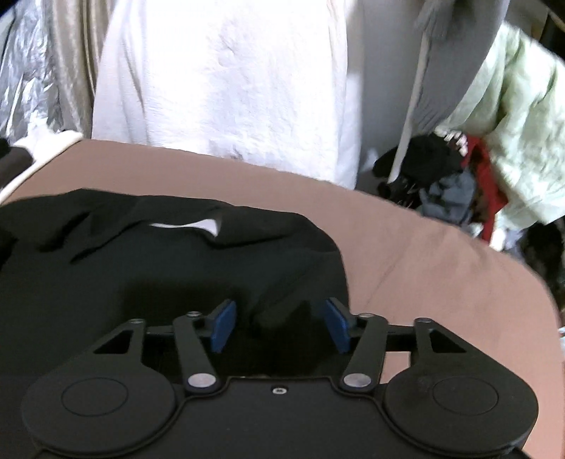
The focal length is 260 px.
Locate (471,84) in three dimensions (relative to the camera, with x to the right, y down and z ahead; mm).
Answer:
(439, -367, 376)

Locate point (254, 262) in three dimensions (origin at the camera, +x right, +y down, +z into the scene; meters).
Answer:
(-0.016, 0.011, 0.182)

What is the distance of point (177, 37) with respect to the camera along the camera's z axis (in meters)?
0.452

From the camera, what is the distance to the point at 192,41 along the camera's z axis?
1.506 ft

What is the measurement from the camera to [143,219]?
0.210 meters

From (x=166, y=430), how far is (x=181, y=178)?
332mm

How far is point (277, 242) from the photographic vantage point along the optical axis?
195 millimetres

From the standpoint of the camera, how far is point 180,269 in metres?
0.181

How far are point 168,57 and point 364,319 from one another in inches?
27.63

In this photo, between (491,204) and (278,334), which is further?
(491,204)

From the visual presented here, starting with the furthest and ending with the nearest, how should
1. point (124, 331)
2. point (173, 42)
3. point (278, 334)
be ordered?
point (173, 42)
point (278, 334)
point (124, 331)

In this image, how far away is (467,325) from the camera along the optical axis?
0.623 ft

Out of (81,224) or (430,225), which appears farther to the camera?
(430,225)

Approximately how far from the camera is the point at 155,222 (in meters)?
0.210

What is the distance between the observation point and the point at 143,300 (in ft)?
0.539

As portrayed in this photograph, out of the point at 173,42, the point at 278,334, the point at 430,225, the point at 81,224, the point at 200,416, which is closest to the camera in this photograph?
the point at 200,416

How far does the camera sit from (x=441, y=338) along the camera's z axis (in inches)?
2.95

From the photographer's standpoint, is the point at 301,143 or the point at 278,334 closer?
the point at 278,334

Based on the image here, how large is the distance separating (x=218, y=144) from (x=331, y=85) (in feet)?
0.987

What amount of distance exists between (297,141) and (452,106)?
15.66 inches

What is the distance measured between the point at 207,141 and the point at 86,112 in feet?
2.880

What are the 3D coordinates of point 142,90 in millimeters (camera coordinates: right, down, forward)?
(-364, -425, 542)

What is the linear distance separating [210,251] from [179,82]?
55.7 centimetres
